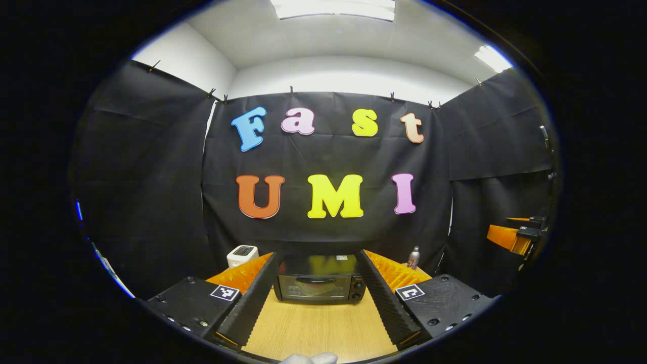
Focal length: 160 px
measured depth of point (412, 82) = 40.9 in
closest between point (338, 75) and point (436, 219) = point (436, 219)
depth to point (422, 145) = 37.9 in
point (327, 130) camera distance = 40.5 in
